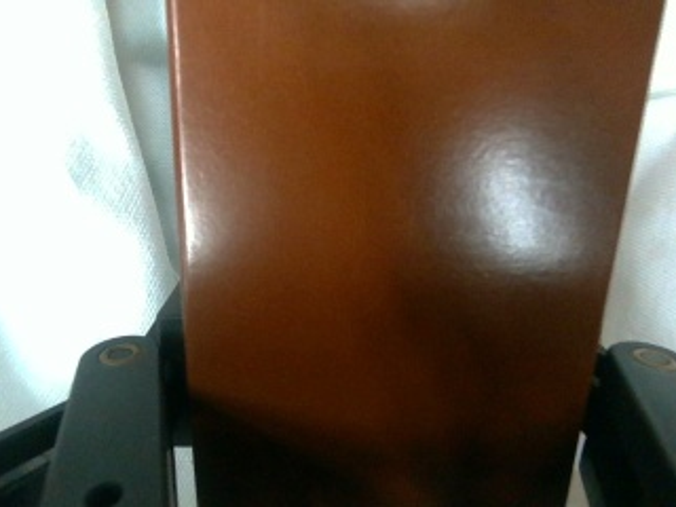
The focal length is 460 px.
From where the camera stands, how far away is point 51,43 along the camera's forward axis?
0.085 metres

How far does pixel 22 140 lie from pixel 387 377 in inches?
3.33

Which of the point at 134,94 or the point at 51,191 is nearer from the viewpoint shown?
the point at 51,191

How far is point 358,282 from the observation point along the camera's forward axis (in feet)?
0.226

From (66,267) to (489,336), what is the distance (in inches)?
3.43

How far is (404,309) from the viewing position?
70 mm

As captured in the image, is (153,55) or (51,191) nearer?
(51,191)

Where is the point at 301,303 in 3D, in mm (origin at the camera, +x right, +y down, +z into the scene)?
(-6, 8, 69)

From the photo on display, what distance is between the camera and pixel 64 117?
88 millimetres

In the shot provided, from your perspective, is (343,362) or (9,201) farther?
(9,201)

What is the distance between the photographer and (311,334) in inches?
2.77

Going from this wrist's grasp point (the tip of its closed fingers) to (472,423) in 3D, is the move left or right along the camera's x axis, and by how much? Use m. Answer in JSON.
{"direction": "right", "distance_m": 0.019}

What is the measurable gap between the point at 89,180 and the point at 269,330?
2.12 inches

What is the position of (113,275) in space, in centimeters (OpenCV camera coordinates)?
(-5.0, 0.5, 9.9)

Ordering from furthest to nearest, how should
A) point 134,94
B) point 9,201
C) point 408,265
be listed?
point 134,94 → point 9,201 → point 408,265

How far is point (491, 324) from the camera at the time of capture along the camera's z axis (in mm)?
71

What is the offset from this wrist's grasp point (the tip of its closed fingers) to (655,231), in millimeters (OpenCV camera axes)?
(83, -12, 15)

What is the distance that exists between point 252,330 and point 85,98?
0.060 meters

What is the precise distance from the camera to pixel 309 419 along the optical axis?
0.073 m

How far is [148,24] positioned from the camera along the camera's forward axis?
111 mm

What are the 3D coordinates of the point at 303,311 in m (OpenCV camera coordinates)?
(-0.005, 0.009, 0.070)

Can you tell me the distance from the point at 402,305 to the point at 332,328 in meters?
0.011

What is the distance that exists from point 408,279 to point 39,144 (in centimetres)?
7.8

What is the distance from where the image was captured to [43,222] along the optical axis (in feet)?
0.308

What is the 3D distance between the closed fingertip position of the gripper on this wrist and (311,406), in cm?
4.4

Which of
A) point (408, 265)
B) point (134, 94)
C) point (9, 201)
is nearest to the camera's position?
point (408, 265)
